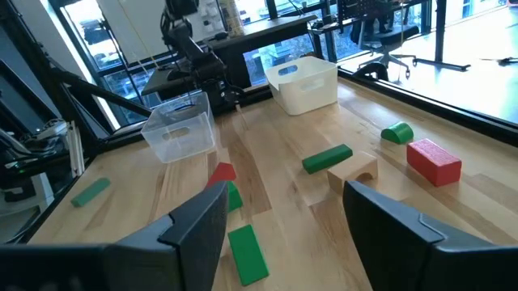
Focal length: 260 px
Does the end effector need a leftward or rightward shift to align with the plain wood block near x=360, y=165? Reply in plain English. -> Confirmed: right.
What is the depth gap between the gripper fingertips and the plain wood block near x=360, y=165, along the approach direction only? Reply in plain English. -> 215 millimetres along the approach axis.
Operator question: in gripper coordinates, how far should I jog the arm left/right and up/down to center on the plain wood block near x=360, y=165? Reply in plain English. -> Shift 114 millimetres right and 87 millimetres down.
